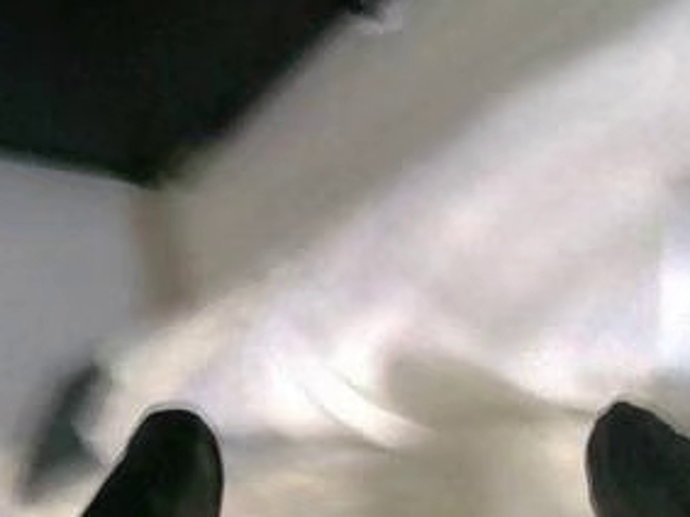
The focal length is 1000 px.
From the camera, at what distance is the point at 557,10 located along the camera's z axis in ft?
2.605

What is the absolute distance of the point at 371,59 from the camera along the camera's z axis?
0.912m

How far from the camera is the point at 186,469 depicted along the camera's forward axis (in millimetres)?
93

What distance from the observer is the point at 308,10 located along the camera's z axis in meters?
0.811

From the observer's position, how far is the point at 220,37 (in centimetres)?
81.0

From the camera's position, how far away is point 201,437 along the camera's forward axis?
0.331 ft
